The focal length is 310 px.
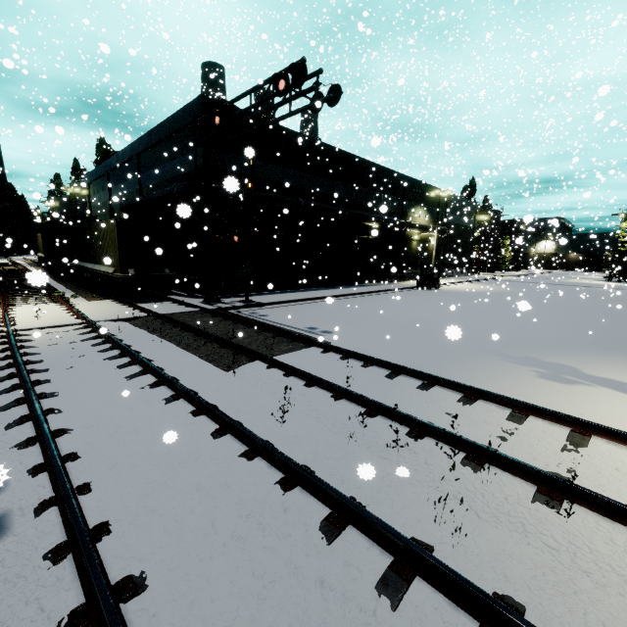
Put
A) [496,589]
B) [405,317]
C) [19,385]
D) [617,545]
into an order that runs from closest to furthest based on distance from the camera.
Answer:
[496,589]
[617,545]
[19,385]
[405,317]

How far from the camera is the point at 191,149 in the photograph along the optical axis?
1870 centimetres

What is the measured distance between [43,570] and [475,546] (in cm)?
400

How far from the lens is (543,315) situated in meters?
17.4

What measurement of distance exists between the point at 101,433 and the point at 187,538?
106 inches

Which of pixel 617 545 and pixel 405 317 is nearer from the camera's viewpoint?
pixel 617 545

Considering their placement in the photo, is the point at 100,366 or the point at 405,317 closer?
the point at 100,366

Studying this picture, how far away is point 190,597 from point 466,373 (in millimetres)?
7689

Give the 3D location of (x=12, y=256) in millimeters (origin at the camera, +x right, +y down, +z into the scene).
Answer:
(-68647, -13060, 71438)

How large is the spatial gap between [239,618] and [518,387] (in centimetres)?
750

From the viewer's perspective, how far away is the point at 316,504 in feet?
11.7

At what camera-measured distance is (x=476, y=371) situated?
27.8 ft

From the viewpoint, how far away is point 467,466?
14.1ft

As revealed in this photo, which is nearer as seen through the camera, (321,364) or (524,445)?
(524,445)

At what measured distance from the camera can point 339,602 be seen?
101 inches

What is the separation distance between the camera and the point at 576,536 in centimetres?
326

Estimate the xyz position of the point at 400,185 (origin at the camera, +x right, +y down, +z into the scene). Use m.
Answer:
(8.91, -13.14, 32.22)

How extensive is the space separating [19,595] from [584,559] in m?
5.08

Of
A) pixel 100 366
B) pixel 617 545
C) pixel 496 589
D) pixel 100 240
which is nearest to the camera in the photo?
pixel 496 589

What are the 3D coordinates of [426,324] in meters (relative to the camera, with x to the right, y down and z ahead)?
(5.11, 0.51, 14.16)

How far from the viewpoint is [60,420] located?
5.11 m

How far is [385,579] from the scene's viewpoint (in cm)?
274

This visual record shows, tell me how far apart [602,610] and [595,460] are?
2572 mm
